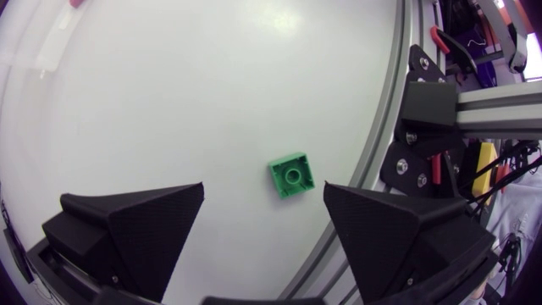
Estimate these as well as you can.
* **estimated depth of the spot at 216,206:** 0.173 m.
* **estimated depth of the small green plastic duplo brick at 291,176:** 0.169 m.
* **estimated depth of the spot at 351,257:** 0.071 m.
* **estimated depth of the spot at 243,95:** 0.173 m.
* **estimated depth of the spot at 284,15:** 0.174 m.
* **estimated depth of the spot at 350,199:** 0.078 m.
